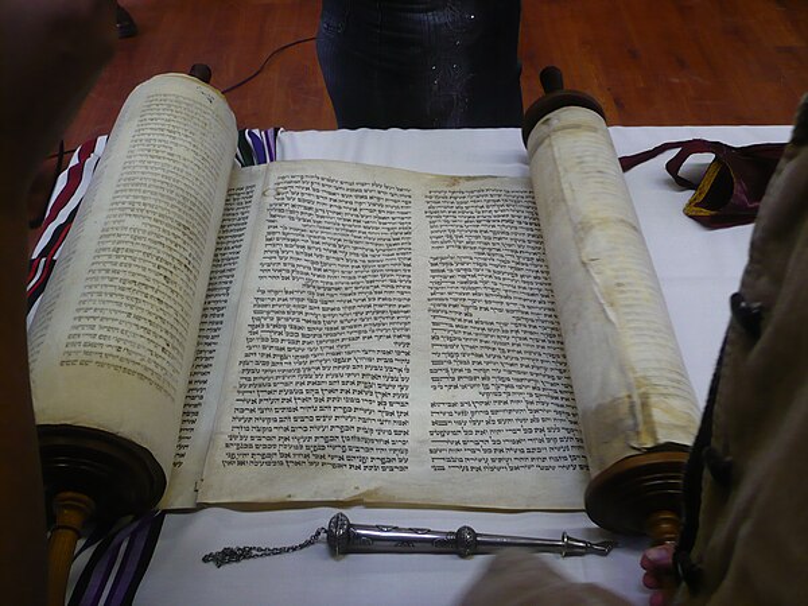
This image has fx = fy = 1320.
### distance camera the silver yad pointer at (412,542)
I need it in cm. Leave out the unit.
95.5

### For this image, determine the depth of the silver chain at (257,551). I need it in cm. Leave out the unit.
95.9

### What's the camera's distance to the wooden scroll roller at (612,318) in cm? Leave out the unit.
103.4

